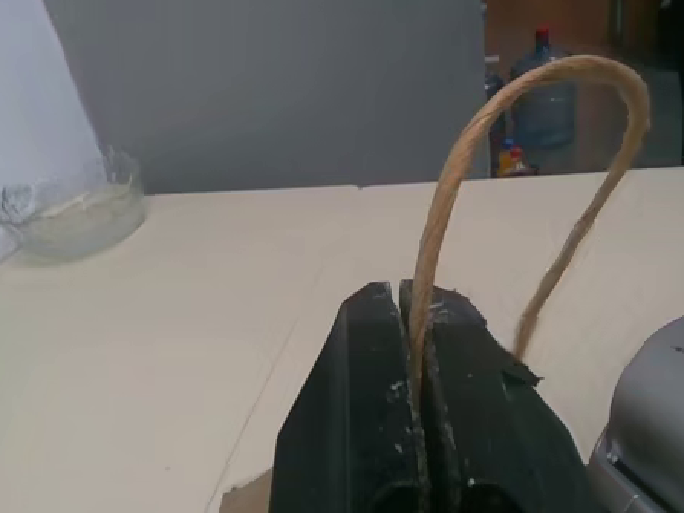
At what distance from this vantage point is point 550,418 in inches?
2.58

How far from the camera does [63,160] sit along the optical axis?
77.4 cm

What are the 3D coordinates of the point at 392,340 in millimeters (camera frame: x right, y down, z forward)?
(6, 10, 73)

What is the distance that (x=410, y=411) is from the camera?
0.209 ft

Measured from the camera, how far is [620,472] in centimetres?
19.5

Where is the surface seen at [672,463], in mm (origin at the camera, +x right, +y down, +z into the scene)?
(95, 60, 171)

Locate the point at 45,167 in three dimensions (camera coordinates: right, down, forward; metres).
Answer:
(-0.369, -0.111, 0.748)

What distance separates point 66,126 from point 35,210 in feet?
0.432

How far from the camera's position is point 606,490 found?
19.2 centimetres

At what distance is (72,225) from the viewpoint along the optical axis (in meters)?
0.641

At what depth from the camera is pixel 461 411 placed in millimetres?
64

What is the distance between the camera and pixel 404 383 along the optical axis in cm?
6.7

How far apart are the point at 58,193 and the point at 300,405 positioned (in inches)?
29.86

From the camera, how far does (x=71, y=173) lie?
0.766 metres

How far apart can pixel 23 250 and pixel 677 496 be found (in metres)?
0.715

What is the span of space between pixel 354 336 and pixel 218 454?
0.342 m

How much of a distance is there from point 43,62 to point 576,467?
82.9 cm
